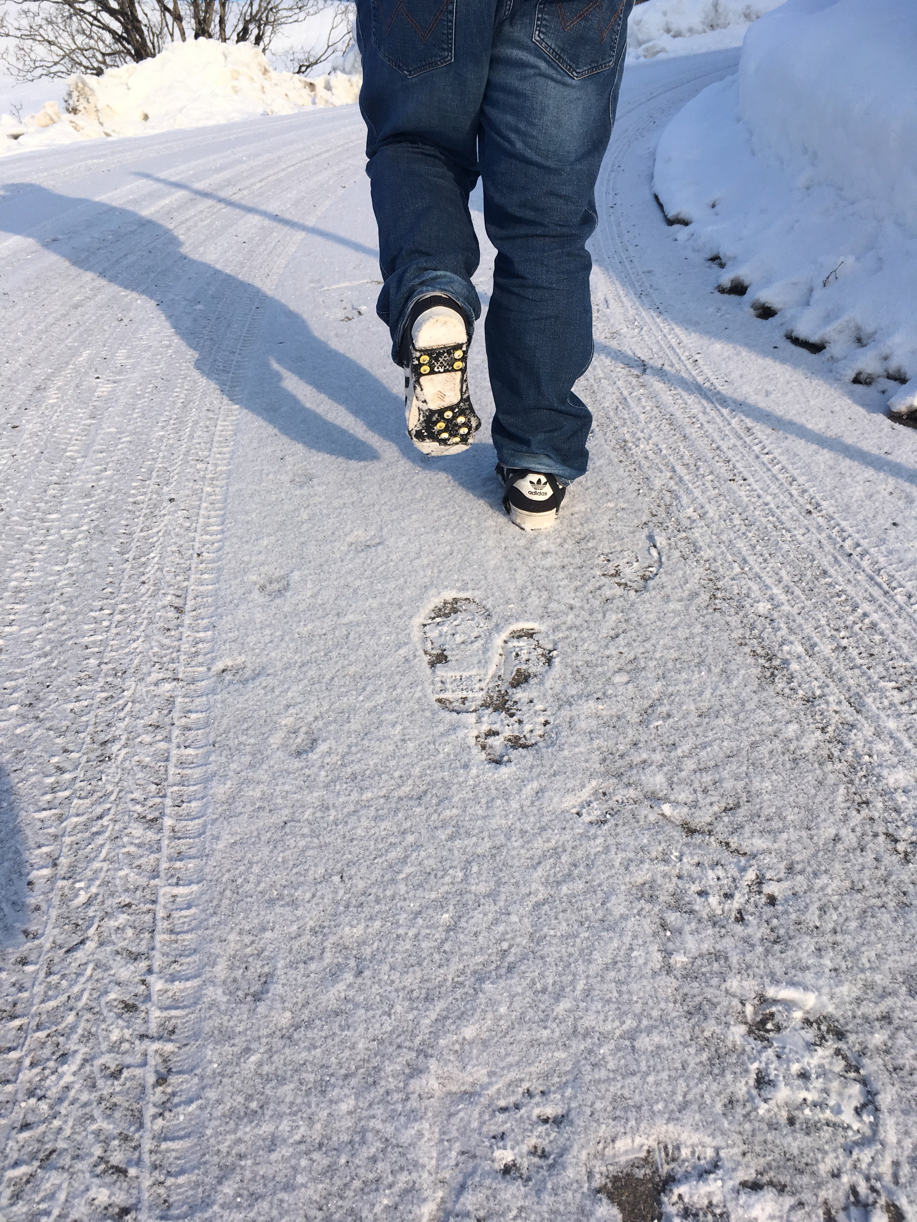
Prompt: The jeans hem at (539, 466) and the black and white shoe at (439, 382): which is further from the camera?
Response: Checking the jeans hem at (539, 466) against the black and white shoe at (439, 382), the farther from the camera turns out to be the jeans hem.

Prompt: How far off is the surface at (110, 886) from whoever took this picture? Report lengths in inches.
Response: The distance from the camera to the surface at (110, 886) is 48.5 inches.

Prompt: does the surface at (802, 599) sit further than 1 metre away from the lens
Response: Yep

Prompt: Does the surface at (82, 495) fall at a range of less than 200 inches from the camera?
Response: Yep

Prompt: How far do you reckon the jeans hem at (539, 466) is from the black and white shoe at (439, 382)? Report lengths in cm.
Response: A straight line from the jeans hem at (539, 466) to the black and white shoe at (439, 382) would be 33.0 centimetres long.

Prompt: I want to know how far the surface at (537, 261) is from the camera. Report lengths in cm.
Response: Looking through the camera, the surface at (537, 261) is about 161.9 centimetres away.

